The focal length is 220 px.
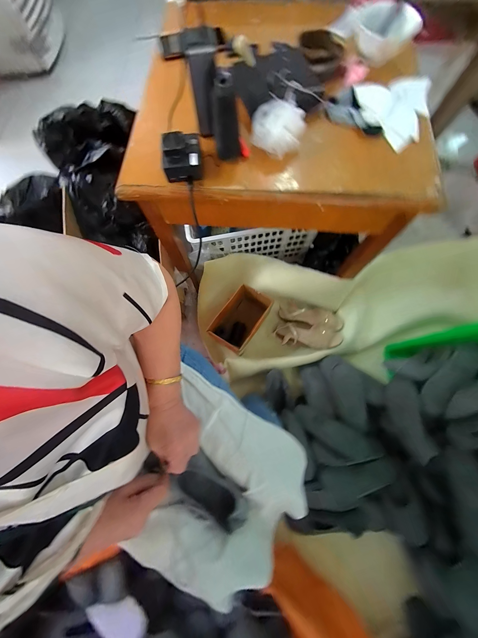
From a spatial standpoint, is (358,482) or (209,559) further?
(358,482)

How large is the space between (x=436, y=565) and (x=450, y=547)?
0.175 m

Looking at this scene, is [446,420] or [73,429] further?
[446,420]

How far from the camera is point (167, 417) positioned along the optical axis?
345mm

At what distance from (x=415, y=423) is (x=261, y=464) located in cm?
55.0

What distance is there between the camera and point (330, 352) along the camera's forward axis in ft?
2.675

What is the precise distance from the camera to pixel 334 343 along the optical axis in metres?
0.807

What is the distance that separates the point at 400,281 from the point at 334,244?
1.073 feet

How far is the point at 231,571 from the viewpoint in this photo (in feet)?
1.267

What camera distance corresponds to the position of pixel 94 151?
740 millimetres

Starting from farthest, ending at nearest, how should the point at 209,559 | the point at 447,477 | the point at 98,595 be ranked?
the point at 447,477 → the point at 98,595 → the point at 209,559

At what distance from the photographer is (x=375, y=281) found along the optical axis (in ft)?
2.988

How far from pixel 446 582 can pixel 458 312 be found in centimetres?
92.7

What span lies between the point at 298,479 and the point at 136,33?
7.739 ft

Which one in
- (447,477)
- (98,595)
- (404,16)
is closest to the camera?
(404,16)

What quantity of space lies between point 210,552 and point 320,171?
0.727 m

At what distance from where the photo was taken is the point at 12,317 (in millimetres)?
110

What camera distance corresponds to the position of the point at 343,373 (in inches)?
28.54

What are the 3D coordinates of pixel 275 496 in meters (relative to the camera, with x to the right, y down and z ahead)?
(0.068, 0.333, 0.413)

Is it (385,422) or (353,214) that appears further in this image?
(385,422)

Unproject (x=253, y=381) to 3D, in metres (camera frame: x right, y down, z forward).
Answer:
(0.057, 0.242, 0.859)

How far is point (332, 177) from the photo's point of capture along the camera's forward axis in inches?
16.71

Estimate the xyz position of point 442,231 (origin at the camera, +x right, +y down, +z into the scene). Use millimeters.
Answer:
(922, -397, 997)
